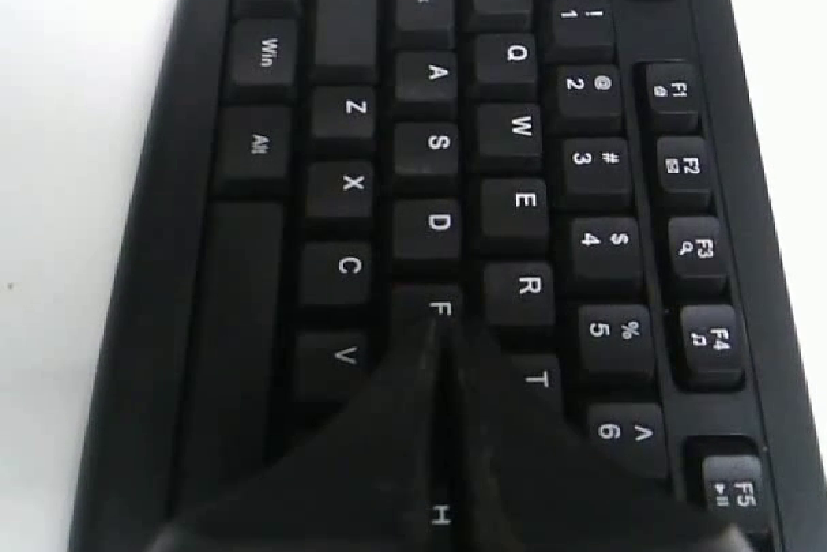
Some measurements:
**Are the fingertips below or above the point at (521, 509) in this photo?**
Above

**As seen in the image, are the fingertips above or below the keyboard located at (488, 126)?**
Below

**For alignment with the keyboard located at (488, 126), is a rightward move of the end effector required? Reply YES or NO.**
YES

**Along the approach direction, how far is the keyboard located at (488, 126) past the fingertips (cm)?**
About 5 cm

